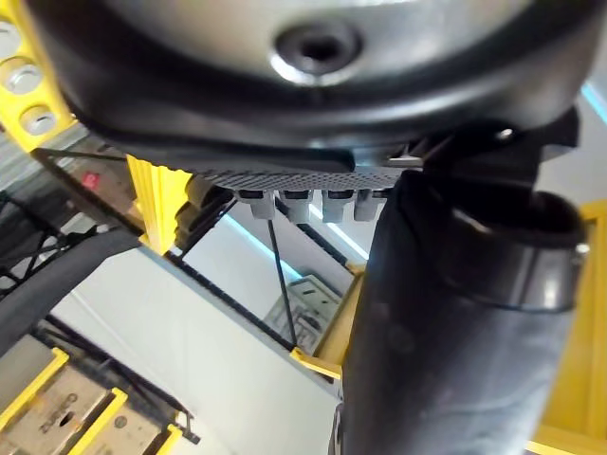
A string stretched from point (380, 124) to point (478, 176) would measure 2.0 centimeters.
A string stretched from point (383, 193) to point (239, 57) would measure 8.6 centimeters.
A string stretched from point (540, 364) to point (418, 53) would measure 5.4 centimeters.
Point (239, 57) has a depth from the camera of 4.4 centimeters.
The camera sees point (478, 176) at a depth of 5.1 centimeters.
